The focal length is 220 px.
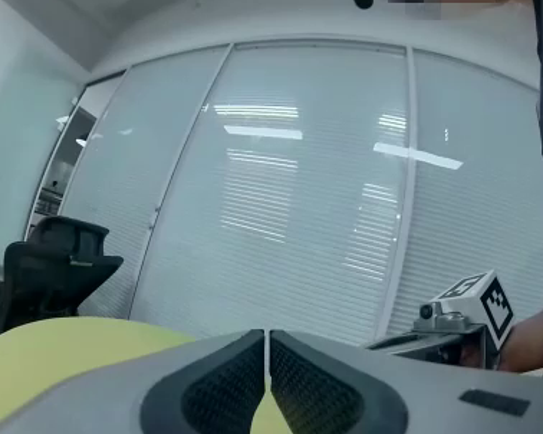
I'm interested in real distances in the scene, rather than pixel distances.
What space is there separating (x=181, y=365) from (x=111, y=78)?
291.7cm

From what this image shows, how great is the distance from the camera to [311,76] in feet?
3.44

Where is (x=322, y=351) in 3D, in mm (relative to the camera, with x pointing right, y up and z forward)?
(23, -58, 84)

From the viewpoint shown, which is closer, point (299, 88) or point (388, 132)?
point (388, 132)

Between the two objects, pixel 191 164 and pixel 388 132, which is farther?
pixel 191 164

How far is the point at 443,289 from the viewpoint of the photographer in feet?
2.17

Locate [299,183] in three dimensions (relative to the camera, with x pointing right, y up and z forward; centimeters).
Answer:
(11.7, 14.2, 90.1)

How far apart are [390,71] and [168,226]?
1394 mm

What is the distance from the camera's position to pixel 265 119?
1.03 m

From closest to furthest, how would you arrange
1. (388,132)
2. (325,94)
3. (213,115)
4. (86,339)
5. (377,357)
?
(377,357)
(86,339)
(388,132)
(325,94)
(213,115)

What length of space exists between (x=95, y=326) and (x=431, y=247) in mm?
1214

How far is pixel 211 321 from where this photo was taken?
2.720 ft

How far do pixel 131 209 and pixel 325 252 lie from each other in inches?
41.35

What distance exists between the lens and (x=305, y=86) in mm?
1035

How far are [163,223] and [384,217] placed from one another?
1.00 meters

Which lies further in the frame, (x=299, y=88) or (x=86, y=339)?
(x=299, y=88)

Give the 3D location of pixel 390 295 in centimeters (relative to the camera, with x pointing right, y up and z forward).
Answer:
(43.1, -28.0, 70.5)

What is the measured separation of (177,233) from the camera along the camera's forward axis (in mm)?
975

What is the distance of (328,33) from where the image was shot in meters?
1.09

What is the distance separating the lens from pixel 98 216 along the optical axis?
116.3 cm

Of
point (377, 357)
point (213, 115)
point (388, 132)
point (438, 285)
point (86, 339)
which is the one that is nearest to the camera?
point (377, 357)

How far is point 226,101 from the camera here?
113.3 cm

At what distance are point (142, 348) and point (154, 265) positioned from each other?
487mm
